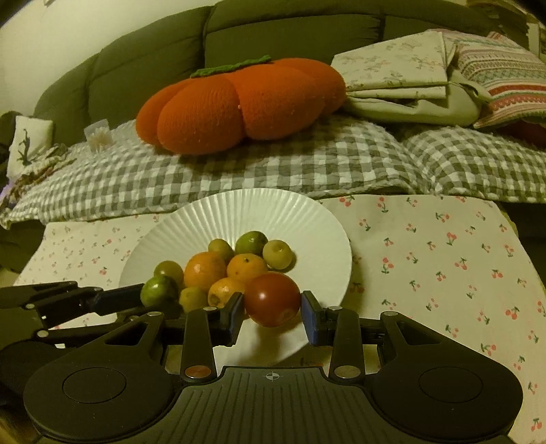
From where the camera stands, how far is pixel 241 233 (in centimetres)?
26.8

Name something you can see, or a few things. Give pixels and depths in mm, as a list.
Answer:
- cherry-print cloth (444,260): 212 mm
- white ribbed plate (307,219): 241 mm
- red tomato (272,299): 131 mm

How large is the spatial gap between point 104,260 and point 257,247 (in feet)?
0.743

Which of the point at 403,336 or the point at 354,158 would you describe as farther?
the point at 354,158

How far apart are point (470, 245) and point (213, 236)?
0.914 feet

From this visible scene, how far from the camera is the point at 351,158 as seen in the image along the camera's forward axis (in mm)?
310

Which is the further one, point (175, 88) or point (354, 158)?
point (175, 88)

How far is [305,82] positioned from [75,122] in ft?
3.579

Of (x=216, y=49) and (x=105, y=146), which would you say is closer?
(x=105, y=146)

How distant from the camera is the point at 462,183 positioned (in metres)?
0.258

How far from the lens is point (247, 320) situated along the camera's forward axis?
19.0 cm

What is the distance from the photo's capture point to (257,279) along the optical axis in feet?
0.463

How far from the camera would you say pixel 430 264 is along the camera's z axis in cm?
21.3

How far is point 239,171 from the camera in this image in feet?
1.075

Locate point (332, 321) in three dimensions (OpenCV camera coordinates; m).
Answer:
(0.023, 0.034, 0.096)

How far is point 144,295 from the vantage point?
17.5 centimetres

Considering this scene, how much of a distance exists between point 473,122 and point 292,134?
13.62 inches

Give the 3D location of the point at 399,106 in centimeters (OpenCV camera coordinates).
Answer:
(22.4, -23.2, 37.2)
